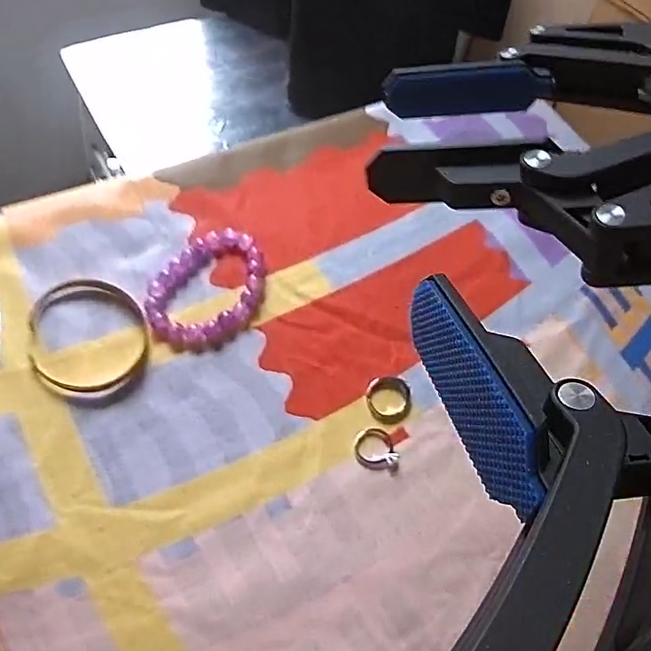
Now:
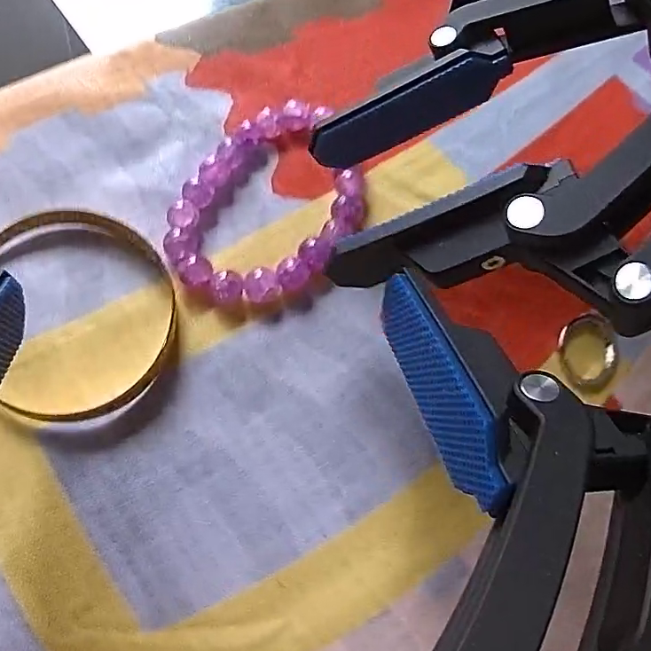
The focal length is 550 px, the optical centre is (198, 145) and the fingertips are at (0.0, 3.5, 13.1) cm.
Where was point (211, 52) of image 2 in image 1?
[187, 188]
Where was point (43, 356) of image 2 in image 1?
[72, 357]
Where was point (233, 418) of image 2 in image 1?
[170, 400]
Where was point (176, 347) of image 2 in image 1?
[144, 360]
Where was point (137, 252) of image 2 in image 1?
[128, 307]
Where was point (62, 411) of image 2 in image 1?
[79, 385]
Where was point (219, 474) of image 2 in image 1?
[159, 428]
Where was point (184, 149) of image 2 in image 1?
[162, 250]
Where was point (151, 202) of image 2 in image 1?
[139, 280]
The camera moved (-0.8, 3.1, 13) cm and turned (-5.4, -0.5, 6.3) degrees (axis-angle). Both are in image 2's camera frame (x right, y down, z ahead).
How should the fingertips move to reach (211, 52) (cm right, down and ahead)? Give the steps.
Same point in image 1: (187, 188)
Lens distortion: small
Without the rotation = (187, 188) rotated by (5.4, 0.5, -6.3) degrees = (194, 137)
Shift in y = 137 − 52 = 85 px
Pixels from centre = 137 − 145 = -8 px
Depth = (focal length × move down − pixels from centre × move ahead) ÷ shift = (550 × 3.1 − (-8) × 13) ÷ 85 = (1705 − (-104)) ÷ 85 = 1809 ÷ 85 = 21.3 cm
Right of the camera = (x − centre x) × depth ÷ focal length = (211 − 198) × 21.3 ÷ 550 = 0.5 cm
Down from the camera = (y − centre y) × depth ÷ focal length = (52 − 145) × 21.3 ÷ 550 = -3.6 cm
Offset = (right, down, depth) − fingertips = (0.5, -3.6, 21.3) − (0.0, 3.5, 13.1) = (0.5, -7.1, 8.2) cm
Would closing now pinch that exact spot? no
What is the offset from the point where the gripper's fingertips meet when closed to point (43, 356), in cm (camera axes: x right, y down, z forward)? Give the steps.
Same point in image 1: (72, 357)
Lens distortion: large, but it mostly cancels out here
Without the rotation = (72, 357) rotated by (5.4, 0.5, -6.3) degrees = (101, 311)
Shift in x = 101 − 43 = 58 px
Pixels from centre = 101 − 198 = -97 px
Depth = (focal length × move right − pixels from centre × move ahead) ÷ shift = (550 × (-0.8) − (-97) × 13) ÷ 58 = (-440 − (-1261)) ÷ 58 = 821 ÷ 58 = 14.2 cm
Right of the camera ≈ -4.3 cm
Down from the camera ≈ 5.9 cm
Offset = (right, down, depth) − fingertips = (-4.3, 5.9, 14.2) − (0.0, 3.5, 13.1) = (-4.3, 2.4, 1.1) cm
Would closing now pinch that exact spot? no
